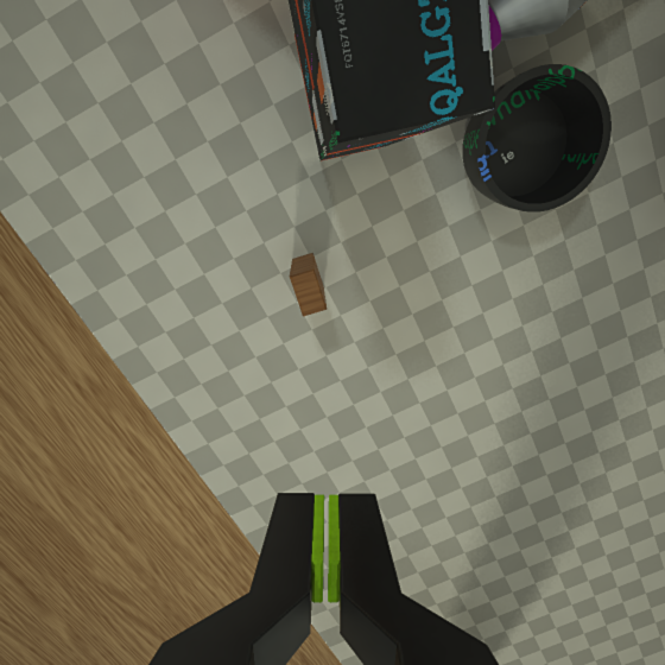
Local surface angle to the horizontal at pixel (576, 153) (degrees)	84
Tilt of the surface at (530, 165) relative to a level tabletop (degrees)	0
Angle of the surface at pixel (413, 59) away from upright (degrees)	90
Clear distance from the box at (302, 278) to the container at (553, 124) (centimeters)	10.6
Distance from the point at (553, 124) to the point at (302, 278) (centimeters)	18.2
